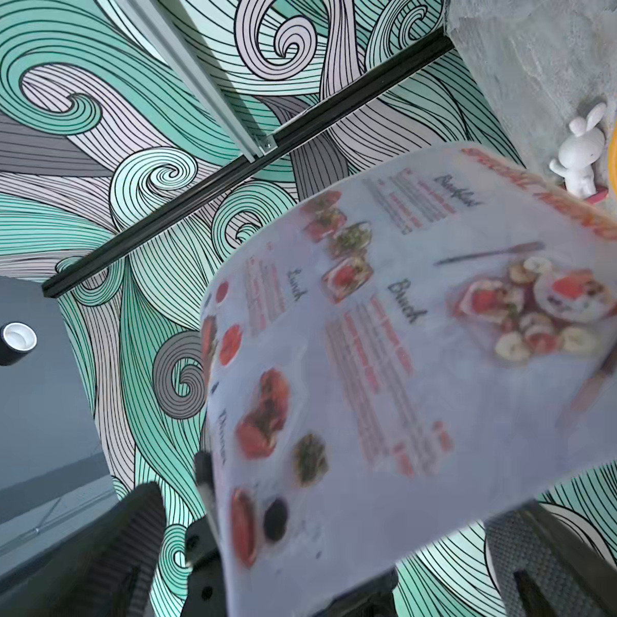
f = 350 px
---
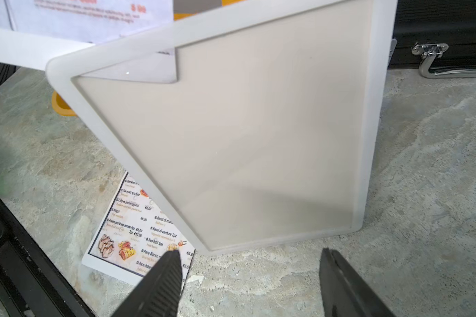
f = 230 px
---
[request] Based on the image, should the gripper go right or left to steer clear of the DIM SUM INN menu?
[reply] right
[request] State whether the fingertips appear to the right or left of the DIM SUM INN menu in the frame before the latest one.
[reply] left
